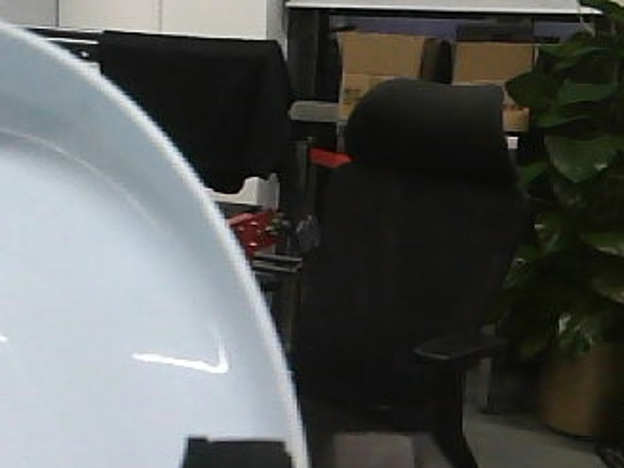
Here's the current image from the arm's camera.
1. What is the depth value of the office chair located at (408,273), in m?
1.81
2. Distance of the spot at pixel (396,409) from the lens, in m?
1.79
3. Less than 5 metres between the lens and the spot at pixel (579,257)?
yes
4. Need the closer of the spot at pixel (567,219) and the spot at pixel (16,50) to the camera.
spot at pixel (16,50)
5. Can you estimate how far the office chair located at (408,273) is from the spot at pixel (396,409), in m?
0.26
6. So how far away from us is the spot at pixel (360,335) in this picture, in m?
1.83
